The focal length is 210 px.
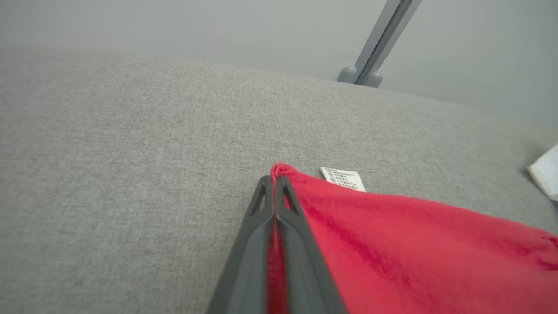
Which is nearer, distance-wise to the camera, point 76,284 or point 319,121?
point 76,284

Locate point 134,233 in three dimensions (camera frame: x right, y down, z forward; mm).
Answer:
(-67, 31, 96)

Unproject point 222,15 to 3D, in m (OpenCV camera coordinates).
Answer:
(-0.120, -0.313, 0.435)

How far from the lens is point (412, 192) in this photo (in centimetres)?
14.5

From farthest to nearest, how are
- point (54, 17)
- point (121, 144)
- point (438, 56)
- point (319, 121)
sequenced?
point (438, 56)
point (54, 17)
point (319, 121)
point (121, 144)

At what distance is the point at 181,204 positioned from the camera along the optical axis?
0.11 m

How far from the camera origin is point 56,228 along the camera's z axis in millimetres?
90

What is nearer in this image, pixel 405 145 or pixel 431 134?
pixel 405 145

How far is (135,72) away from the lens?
173mm

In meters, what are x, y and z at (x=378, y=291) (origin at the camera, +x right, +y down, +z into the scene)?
(0.044, 0.056, 0.093)

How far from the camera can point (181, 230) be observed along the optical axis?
100 millimetres

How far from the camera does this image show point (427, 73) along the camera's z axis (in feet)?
1.83

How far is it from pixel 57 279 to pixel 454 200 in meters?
0.23

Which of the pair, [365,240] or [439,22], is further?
[439,22]

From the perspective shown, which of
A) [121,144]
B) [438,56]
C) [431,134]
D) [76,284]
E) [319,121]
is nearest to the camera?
[76,284]

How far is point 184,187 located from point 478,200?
0.20 meters

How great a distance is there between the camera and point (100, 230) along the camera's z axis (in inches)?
3.67

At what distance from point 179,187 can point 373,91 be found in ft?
0.75

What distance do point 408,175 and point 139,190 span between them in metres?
0.17

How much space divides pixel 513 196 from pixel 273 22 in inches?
19.07

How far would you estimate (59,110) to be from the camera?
132mm

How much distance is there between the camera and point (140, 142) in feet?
0.42

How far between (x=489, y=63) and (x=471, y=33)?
5.15 inches
